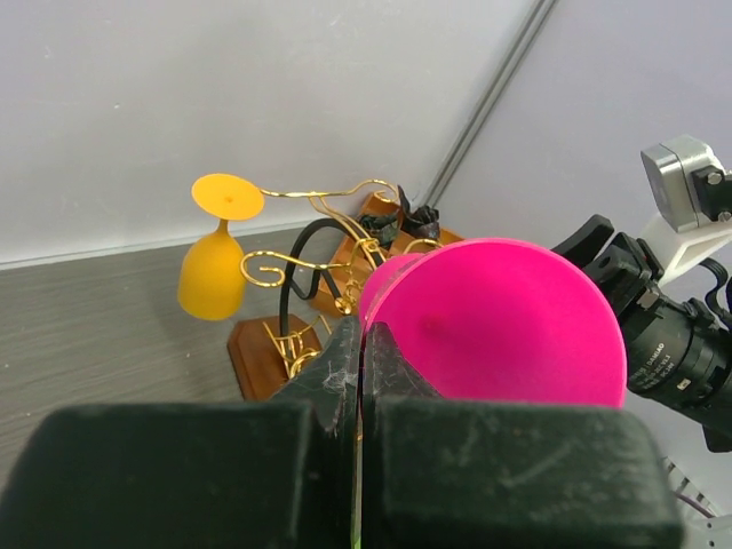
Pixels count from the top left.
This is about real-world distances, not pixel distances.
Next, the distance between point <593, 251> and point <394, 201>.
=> 0.793 metres
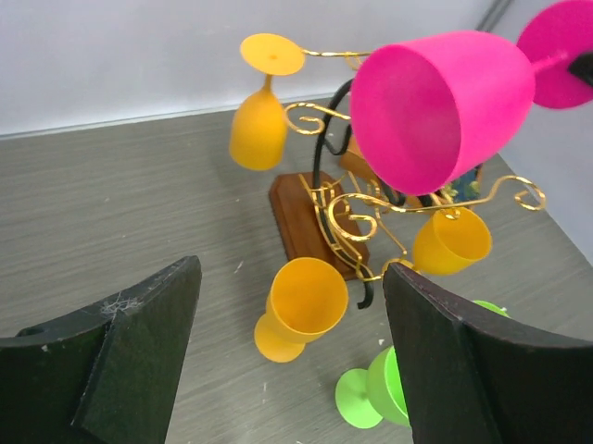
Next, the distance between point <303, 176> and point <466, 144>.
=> 0.499 metres
